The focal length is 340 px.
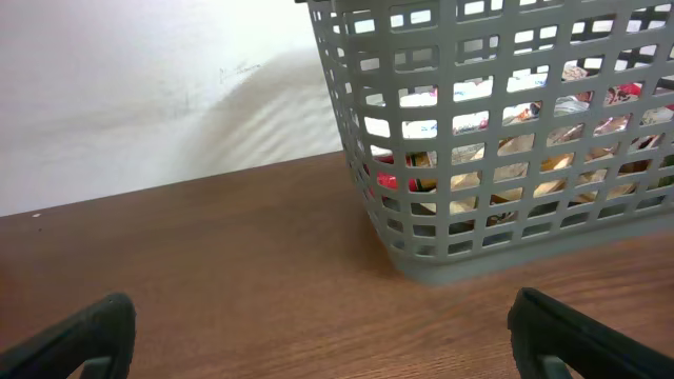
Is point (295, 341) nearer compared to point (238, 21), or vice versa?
point (295, 341)

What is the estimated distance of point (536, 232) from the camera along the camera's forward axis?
0.299 metres

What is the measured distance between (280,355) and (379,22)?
0.847 feet

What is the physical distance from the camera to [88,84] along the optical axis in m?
0.516

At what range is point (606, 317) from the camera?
0.269 m

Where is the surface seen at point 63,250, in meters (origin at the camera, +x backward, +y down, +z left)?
(-0.473, 0.084, 0.383)

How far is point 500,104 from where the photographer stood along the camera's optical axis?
0.695 ft

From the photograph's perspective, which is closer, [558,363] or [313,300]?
[558,363]

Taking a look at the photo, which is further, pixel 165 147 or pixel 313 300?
pixel 165 147

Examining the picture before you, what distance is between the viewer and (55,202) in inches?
23.41

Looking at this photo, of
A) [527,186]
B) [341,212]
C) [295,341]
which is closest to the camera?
[527,186]

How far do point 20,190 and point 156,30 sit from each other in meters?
0.368

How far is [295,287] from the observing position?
34.6 cm

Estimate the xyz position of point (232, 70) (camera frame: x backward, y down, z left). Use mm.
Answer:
(-538, -190, 167)

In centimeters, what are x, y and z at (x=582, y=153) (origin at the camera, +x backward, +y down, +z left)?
(-24.7, -2.7, -17.9)

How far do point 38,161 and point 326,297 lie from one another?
555 millimetres

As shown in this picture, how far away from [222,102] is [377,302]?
1.359 ft

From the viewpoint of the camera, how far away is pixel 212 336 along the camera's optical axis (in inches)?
12.17

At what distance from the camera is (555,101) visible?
0.215 meters

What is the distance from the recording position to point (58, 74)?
1.652ft

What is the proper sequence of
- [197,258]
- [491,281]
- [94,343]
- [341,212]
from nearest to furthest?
[94,343], [491,281], [197,258], [341,212]

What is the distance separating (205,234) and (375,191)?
275mm

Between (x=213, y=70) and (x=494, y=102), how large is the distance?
456 millimetres
